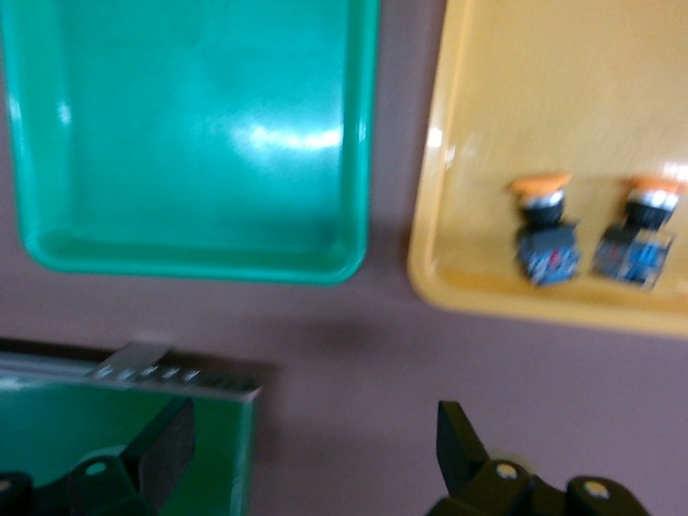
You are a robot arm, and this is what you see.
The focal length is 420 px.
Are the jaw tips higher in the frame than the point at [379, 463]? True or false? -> True.
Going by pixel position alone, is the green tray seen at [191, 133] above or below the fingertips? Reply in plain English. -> In the 2D image, the green tray seen at [191, 133] is above the fingertips.
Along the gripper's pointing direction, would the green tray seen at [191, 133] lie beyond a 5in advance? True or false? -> true
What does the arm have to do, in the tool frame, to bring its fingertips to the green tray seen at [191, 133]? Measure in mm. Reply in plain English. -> The TCP reaches the green tray seen at [191, 133] after a tool-frame translation of 104mm left, 136mm up and 164mm forward.
